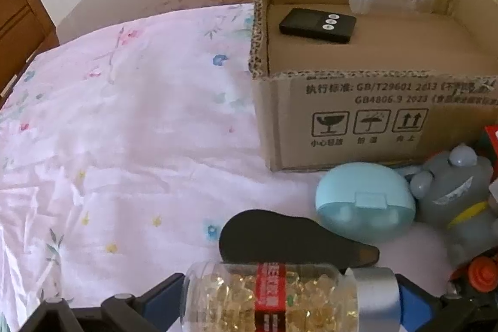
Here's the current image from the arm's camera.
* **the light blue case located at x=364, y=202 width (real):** 6 cm
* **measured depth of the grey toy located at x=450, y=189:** 15 cm
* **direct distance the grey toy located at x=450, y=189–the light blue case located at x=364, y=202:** 5 cm
